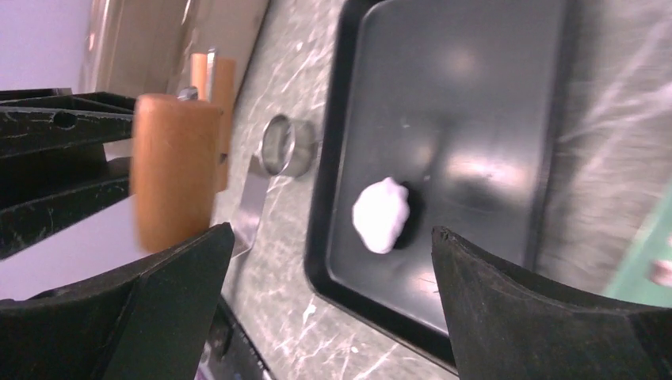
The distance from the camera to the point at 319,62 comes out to 18 inches.
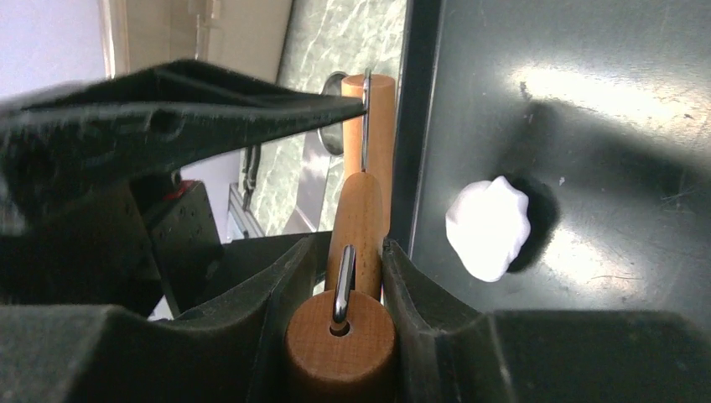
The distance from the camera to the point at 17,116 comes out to 3 inches.
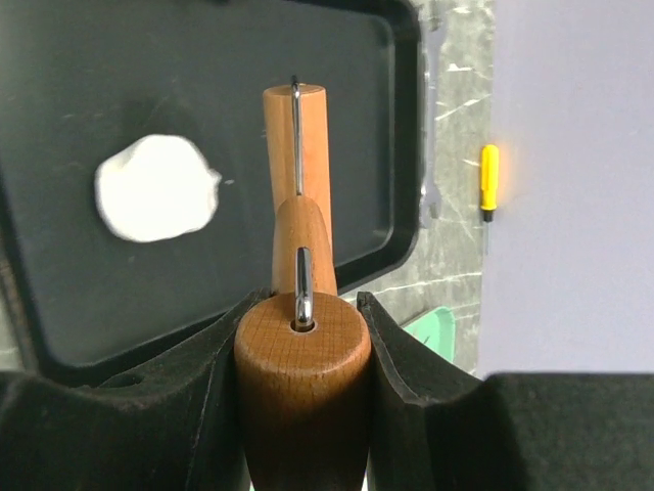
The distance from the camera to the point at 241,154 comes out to 12 inches.
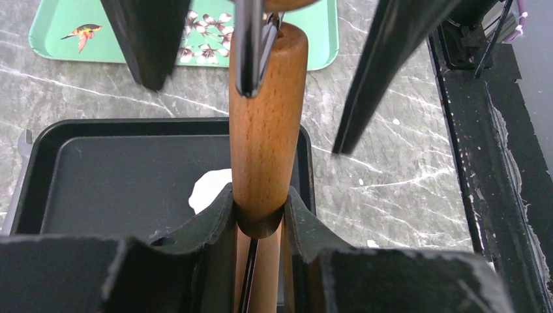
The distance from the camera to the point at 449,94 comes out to 16 inches.
